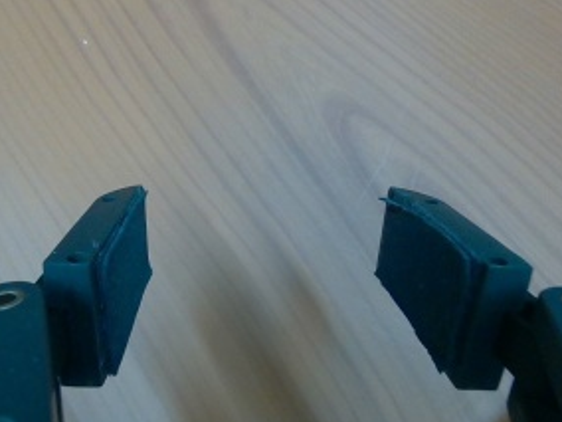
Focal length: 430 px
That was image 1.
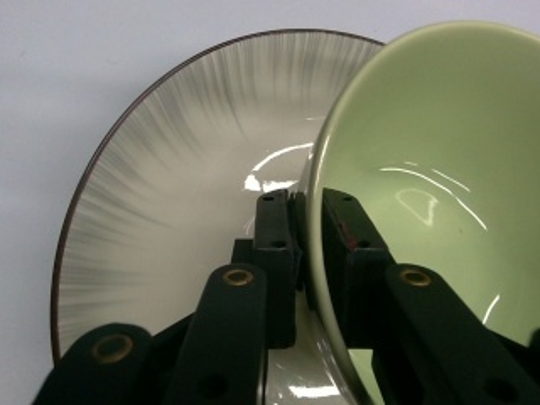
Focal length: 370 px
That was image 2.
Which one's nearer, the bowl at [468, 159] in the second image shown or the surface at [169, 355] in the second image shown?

The surface at [169, 355] in the second image shown sits closer.

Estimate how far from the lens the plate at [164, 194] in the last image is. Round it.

It's 5 inches away.

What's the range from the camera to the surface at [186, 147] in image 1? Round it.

Roughly 6 inches from the viewpoint.

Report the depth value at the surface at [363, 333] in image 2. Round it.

Looks like 3 inches.

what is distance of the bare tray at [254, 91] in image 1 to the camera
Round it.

I'd say 6 inches.

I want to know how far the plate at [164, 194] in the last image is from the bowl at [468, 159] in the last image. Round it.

Around 5 inches, point to point.

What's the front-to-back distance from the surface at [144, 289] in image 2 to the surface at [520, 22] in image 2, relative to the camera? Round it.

Approximately 4 inches.

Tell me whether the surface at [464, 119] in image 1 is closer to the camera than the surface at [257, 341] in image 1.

No

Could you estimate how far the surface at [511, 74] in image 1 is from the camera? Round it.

Approximately 7 inches.

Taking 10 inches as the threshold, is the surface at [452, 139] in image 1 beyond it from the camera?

No

